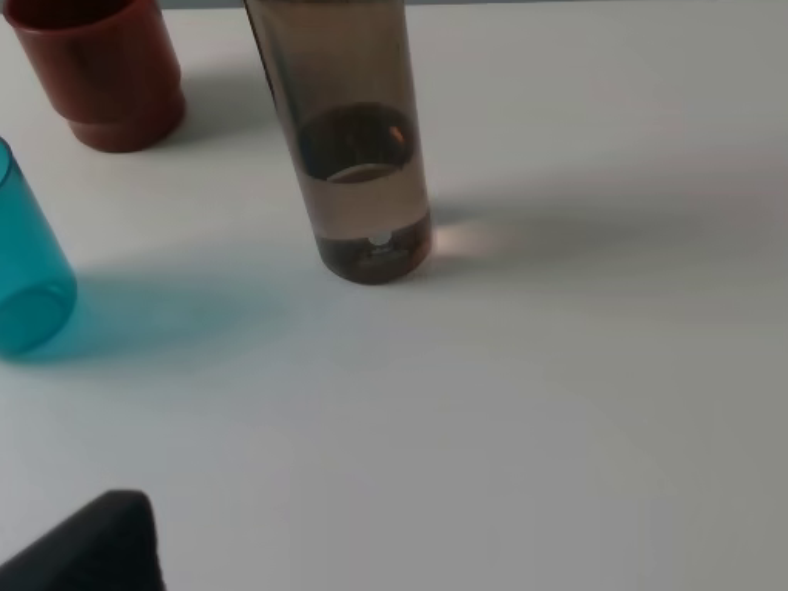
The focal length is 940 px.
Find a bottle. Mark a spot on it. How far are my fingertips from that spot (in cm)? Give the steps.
Where the fingertips would meet: at (510, 510), depth ≈ 12.0 cm
Bottle: at (341, 104), depth ≈ 39.2 cm
Ahead = object depth - fingertip depth = 39.2 - 12.0 = 27.2 cm
Right of the fingertips ≈ -6.5 cm
Down from the fingertips ≈ -10.1 cm
Straight-line distance = sqrt(ahead^2 + right^2 + down^2) = sqrt(27.2^2 + (-6.5)^2 + (-10.1)^2) = 29.7 cm
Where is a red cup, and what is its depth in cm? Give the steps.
Location: (97, 50)
Edges: (42, 84), (164, 22)
Size in pixels = sqrt((164 - 42)^2 + (84 - 22)^2) = 137 px
Real size ≈ 7.3 cm
Distance = focal length * real size / size in pixels = 940 * 7.3 / 137 = 50.1 cm
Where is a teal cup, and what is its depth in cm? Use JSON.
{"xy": [20, 267], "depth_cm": 42.9}
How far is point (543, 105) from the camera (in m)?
0.569
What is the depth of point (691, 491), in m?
0.396
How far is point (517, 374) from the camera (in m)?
0.436
